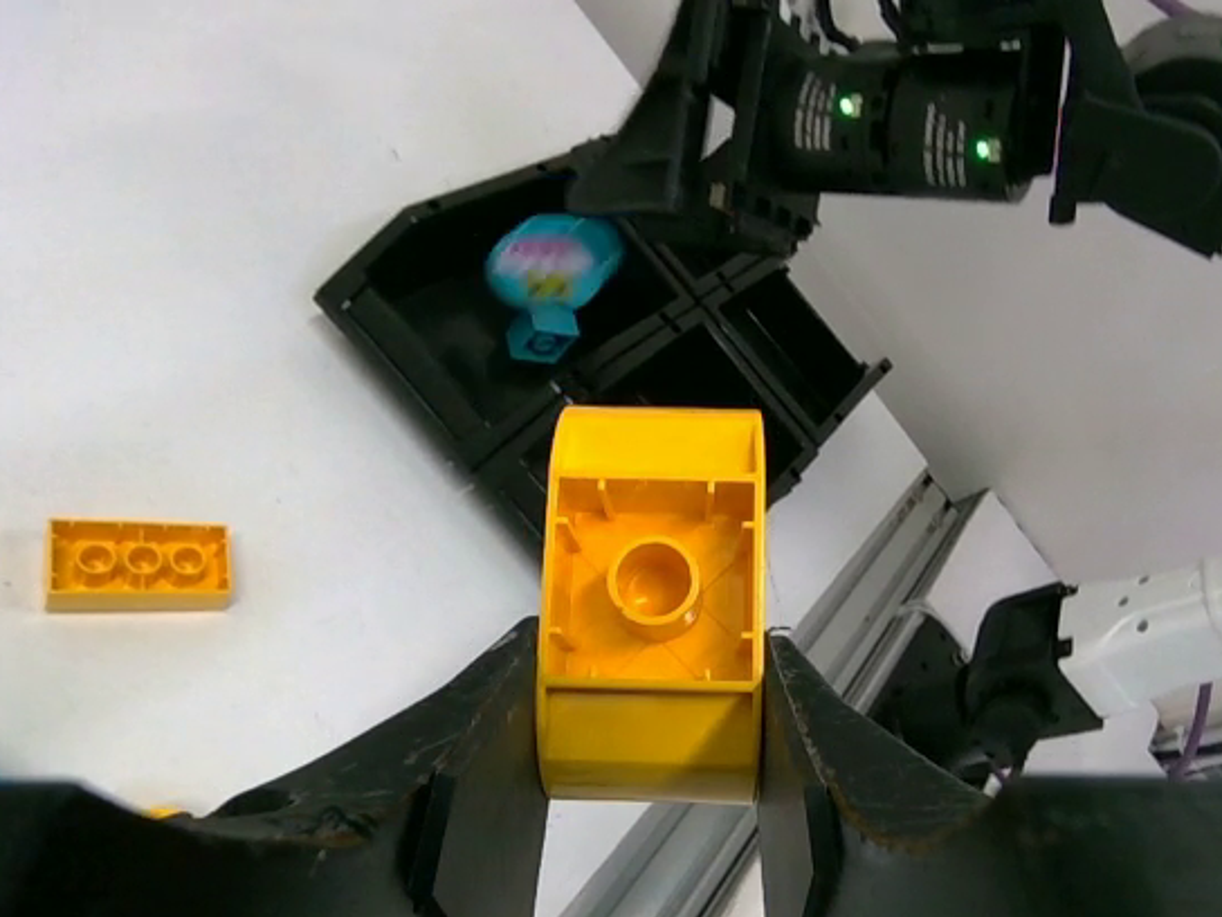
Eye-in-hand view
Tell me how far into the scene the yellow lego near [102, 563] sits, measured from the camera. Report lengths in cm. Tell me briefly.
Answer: The yellow lego near [102, 563] is at a depth of 34.9 cm.
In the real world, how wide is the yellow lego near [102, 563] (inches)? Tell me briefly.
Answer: The width of the yellow lego near [102, 563] is 1.4 in.
